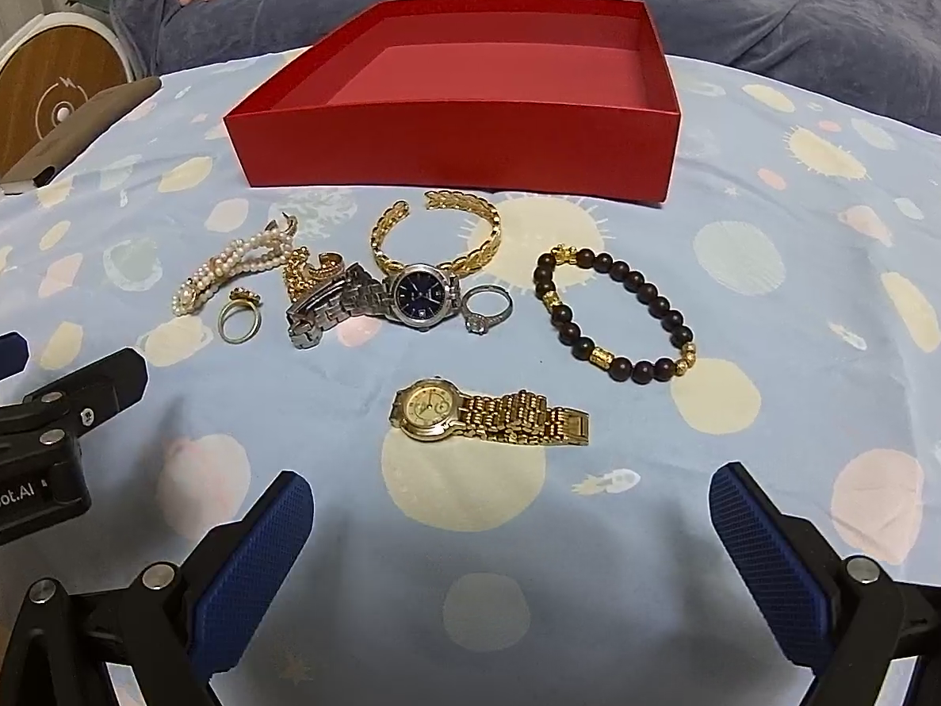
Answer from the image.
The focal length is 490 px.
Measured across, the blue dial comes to 1.9 centimetres.
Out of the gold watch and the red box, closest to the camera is the gold watch.
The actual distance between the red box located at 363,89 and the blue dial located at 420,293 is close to 24.4 centimetres.
